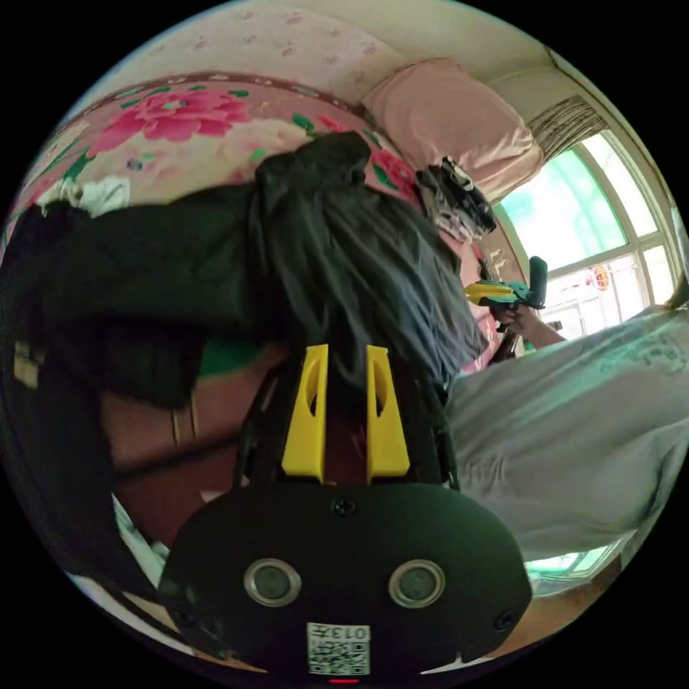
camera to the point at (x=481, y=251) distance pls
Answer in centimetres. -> Somewhere near 112.7 centimeters.
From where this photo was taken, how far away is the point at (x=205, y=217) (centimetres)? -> Approximately 19.7 centimeters.
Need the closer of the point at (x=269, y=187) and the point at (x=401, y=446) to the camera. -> the point at (x=401, y=446)
